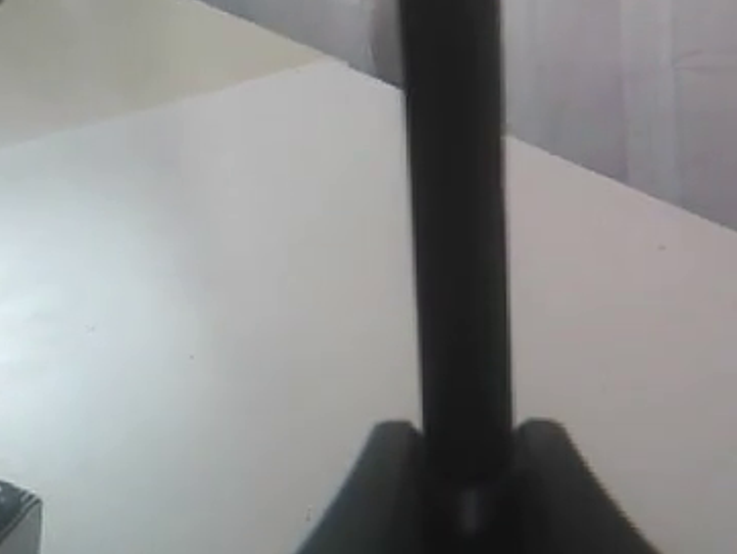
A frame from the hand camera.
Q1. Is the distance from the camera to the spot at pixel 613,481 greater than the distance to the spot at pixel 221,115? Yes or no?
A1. No.

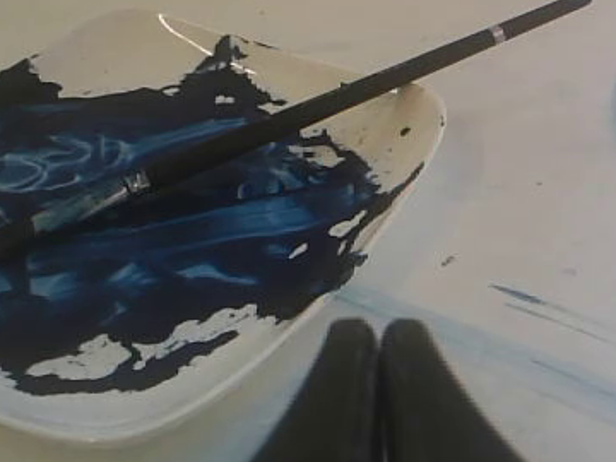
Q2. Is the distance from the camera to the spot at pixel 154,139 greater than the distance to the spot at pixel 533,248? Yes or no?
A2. Yes.

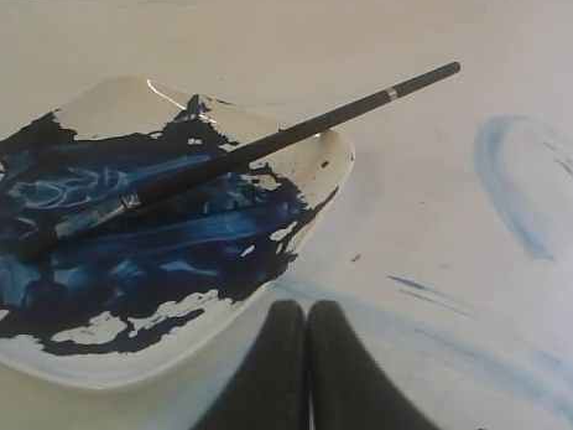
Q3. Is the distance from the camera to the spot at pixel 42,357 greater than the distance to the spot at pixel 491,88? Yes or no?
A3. No.

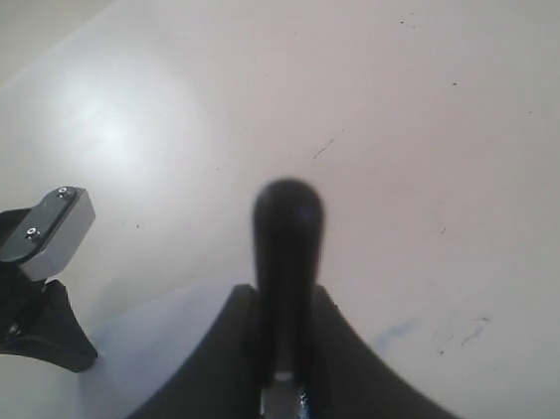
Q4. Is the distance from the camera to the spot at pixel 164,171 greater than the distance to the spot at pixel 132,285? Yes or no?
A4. Yes.

